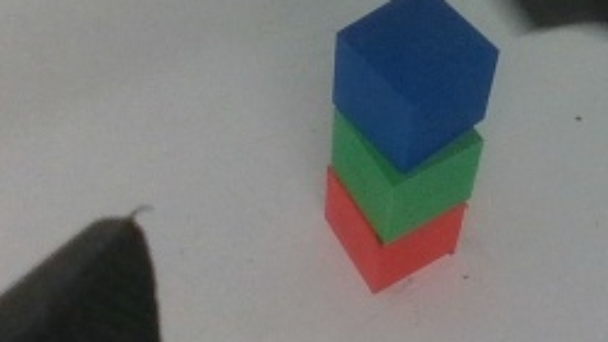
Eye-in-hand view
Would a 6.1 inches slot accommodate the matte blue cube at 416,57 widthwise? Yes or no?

yes

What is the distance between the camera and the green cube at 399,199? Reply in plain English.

The estimated depth of the green cube at 399,199 from the camera is 19.1 inches.

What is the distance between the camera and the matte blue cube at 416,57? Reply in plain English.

From the viewpoint of this photo, the matte blue cube at 416,57 is 18.2 inches away.

